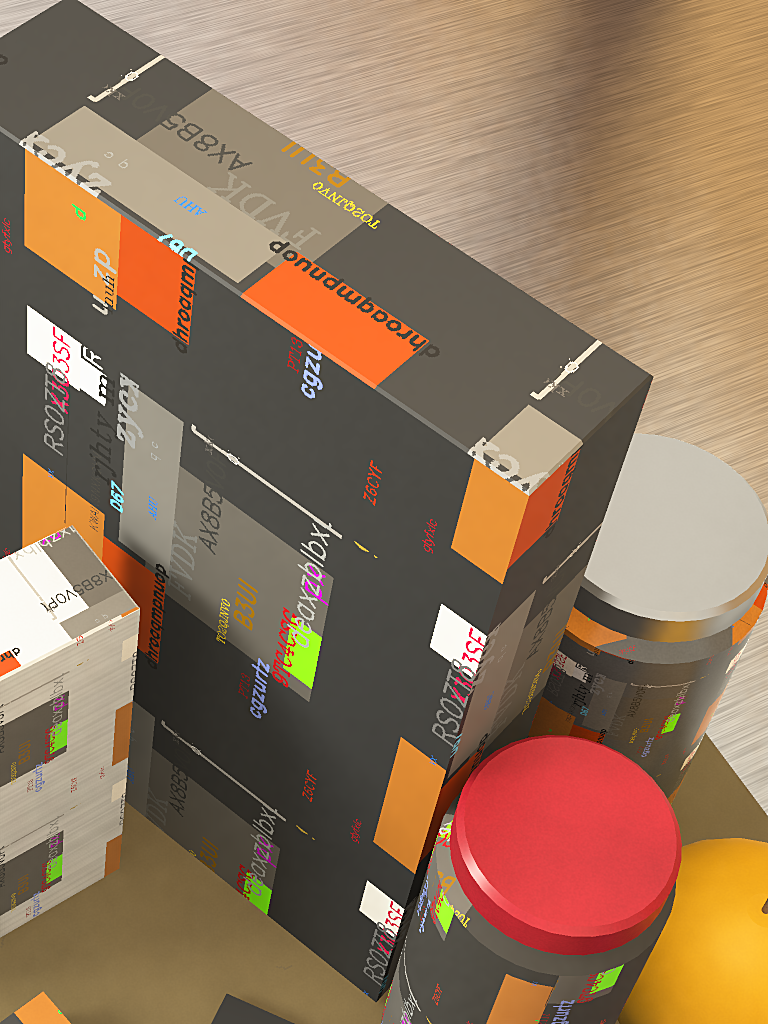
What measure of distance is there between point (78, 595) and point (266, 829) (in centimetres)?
12.2

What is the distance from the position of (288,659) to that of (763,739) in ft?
3.314

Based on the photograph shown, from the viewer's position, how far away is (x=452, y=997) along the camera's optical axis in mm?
623

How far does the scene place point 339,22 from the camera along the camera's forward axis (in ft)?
6.633

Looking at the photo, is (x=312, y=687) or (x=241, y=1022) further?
(x=241, y=1022)

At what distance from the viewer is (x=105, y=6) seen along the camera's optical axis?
6.527 ft

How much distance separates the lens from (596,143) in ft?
6.442

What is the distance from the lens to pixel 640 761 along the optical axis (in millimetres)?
696

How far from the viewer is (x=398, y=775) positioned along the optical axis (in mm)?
616

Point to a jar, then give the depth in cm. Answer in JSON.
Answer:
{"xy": [540, 891], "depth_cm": 58.2}

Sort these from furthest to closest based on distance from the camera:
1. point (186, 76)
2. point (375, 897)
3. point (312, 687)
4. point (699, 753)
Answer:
point (699, 753)
point (375, 897)
point (312, 687)
point (186, 76)

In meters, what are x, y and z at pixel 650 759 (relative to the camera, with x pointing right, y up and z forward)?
(0.087, -0.081, 0.697)

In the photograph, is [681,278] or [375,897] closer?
[375,897]

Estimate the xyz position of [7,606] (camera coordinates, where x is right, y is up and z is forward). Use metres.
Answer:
(-0.107, -0.027, 0.605)

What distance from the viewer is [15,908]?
699 mm

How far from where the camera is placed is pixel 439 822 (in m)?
0.629

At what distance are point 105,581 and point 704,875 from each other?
0.215 metres

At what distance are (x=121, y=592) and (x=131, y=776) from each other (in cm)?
13.7
